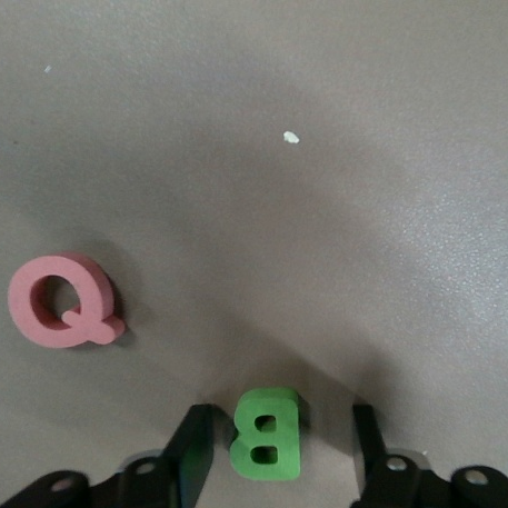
Prompt: If the green letter at x=265, y=452 should be pushed toward the pink round letter at x=91, y=321, do the fingers go on its right or left side in the camera image?
Response: right

Prompt: Scanning the photo from top to bottom, do you reach the green letter at x=265, y=452 before the pink round letter at x=91, y=321?
Response: no

Prompt: Once the picture is rotated 180 degrees, which would have the larger top-origin y pixel value, the pink round letter at x=91, y=321 or the green letter at x=265, y=452?
Response: the pink round letter

Prompt: If a divider were set up midway between the pink round letter at x=91, y=321 and the green letter at x=265, y=452, which compartment would the pink round letter at x=91, y=321 end up in, from the camera's view: right or left?
Response: left

